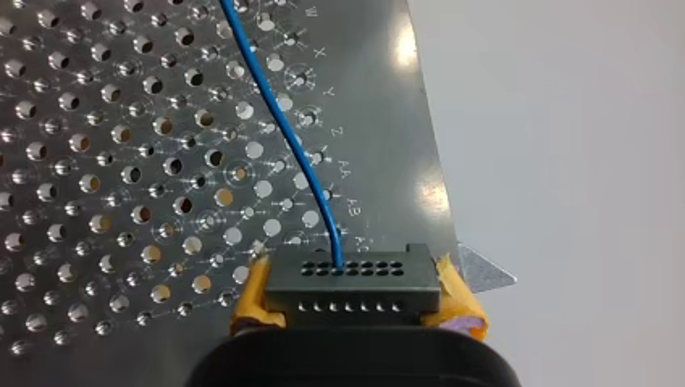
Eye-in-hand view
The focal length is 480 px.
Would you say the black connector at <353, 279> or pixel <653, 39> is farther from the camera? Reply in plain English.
pixel <653, 39>
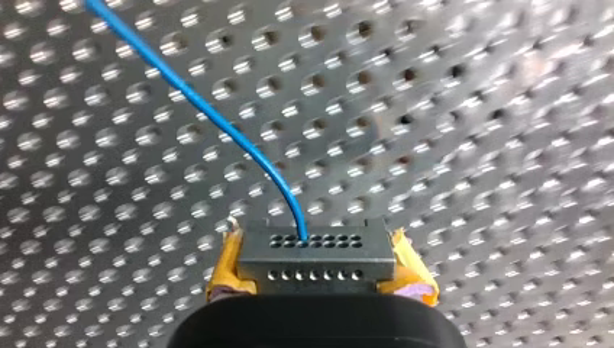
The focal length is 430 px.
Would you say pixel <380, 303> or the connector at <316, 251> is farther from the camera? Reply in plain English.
the connector at <316, 251>
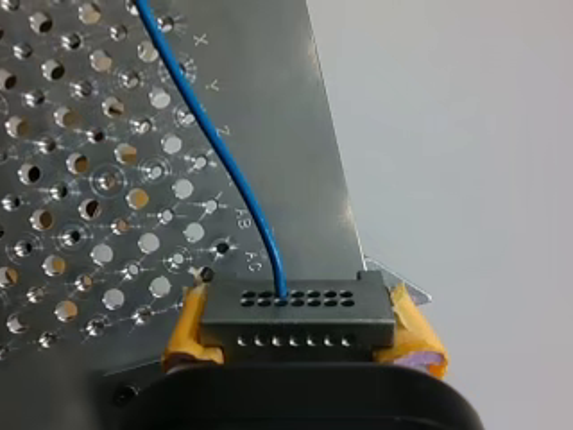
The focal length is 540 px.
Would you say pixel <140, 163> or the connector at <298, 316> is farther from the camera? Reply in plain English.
pixel <140, 163>
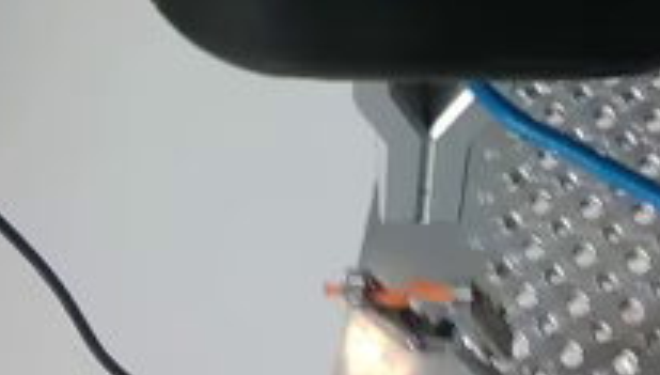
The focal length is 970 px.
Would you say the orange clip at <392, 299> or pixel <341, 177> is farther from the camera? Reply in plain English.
pixel <341, 177>
